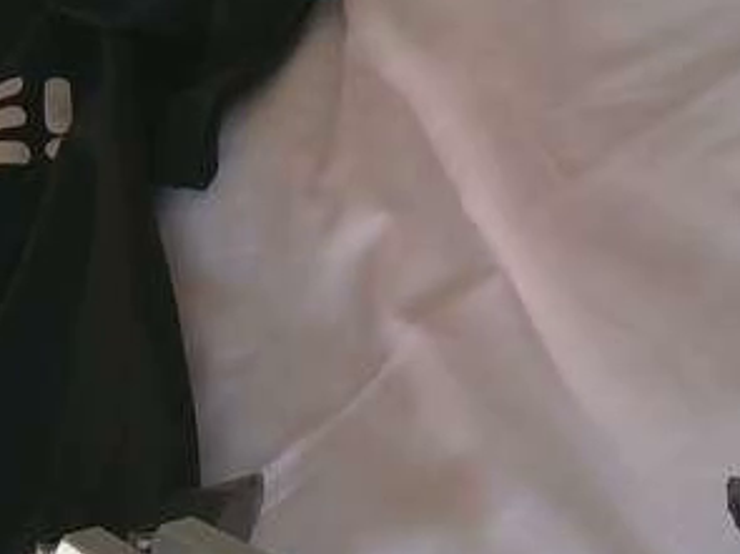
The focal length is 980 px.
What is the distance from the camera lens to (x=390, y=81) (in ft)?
1.205

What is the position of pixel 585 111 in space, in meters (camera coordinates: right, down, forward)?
(0.070, -0.053, 0.312)

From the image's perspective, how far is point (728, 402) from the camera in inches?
9.85

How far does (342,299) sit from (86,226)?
0.135m

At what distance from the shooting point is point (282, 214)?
1.212 feet

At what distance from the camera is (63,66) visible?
0.506 metres

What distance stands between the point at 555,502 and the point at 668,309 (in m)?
0.062

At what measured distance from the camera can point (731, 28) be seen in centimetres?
30.0

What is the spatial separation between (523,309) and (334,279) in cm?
7.5

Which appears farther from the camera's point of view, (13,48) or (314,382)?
(13,48)

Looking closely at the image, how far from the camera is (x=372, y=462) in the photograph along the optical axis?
29.6 centimetres

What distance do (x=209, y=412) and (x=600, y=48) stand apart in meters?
0.180

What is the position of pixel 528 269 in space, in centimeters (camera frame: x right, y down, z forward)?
(4.8, -0.2, 29.7)

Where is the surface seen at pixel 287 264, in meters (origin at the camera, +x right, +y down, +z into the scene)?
(-0.029, -0.004, 0.355)

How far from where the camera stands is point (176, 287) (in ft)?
1.255

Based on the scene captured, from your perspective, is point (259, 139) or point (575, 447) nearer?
point (575, 447)

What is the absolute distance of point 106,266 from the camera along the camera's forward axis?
38.8cm

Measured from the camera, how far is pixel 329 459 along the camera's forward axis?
12.02 inches

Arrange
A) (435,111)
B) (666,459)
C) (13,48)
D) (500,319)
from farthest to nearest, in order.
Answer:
(13,48), (435,111), (500,319), (666,459)

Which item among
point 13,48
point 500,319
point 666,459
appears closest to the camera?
point 666,459

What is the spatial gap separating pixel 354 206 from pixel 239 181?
6.5 centimetres

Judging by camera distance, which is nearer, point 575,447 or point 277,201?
point 575,447

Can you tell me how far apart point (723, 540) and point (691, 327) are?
0.058 meters
